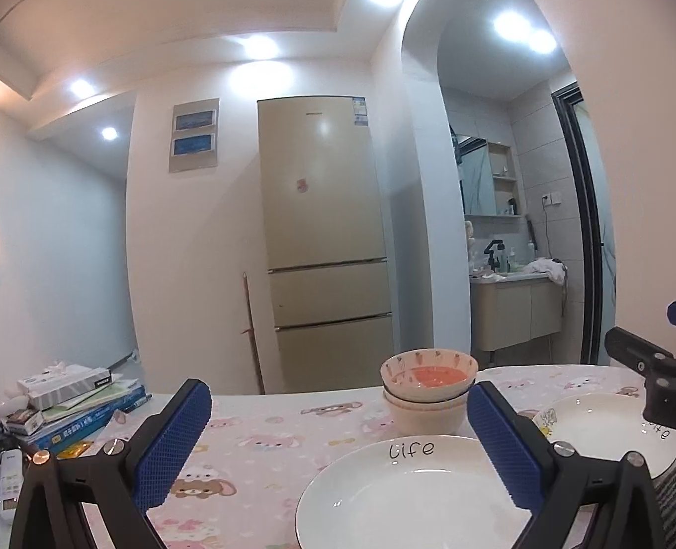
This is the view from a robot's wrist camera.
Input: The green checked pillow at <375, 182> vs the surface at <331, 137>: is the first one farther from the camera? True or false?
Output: I'd need a view that shows the green checked pillow, and this one doesn't.
Input: Looking at this photo, what's the depth of the fridge? Measure in metres.
Output: 1.30 meters
Input: What's the camera depth reading for the surface at <326, 376>? Measure in metres.
Output: 1.30 meters
Input: How far is the pink cartoon cloth at <264, 438> from me, looking through this camera? Measure in metres.
Output: 0.37 meters
